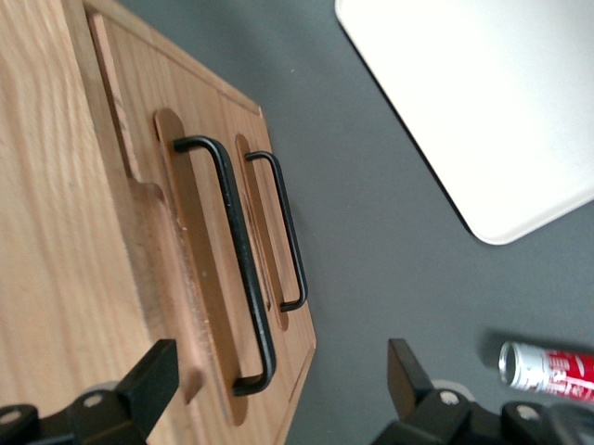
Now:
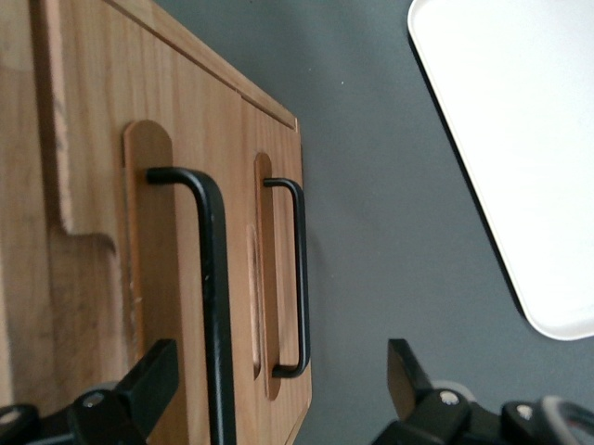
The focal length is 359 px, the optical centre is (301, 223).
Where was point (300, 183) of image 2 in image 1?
[272, 160]
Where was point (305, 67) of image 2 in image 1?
[258, 62]
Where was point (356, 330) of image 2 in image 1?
[342, 275]
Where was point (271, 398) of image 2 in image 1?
[283, 328]
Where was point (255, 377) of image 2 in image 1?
[268, 309]
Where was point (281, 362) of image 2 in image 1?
[285, 300]
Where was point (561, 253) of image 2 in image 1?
[489, 176]
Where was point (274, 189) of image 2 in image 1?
[254, 163]
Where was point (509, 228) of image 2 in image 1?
[446, 164]
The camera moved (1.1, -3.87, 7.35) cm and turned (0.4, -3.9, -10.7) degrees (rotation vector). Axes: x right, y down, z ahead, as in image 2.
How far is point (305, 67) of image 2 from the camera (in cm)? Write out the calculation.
Match in image 1: (258, 62)
Lens distortion: small
Corrected for the turn = (258, 62) rotated by (-0.4, 3.9, 10.7) degrees = (313, 63)
Parallax in x = 313 - 305 = 8 px, too small to triangulate
Depth ≈ 41.7 cm
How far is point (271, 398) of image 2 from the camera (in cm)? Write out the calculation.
Match in image 1: (283, 328)
Lens distortion: small
Corrected for the turn = (283, 328) rotated by (-0.4, 3.9, 10.7) degrees = (288, 328)
Parallax in y = 328 - 398 = -70 px
Pixels from centre = 328 - 223 = 105 px
Depth = (focal length · move down - pixels from centre · move ahead) / parallax = (359 · (-3.87) - 105 · 7.35) / (-70) = (-1389.33 - 771.75) / (-70) = -2161.08 / (-70) = 30.9 cm
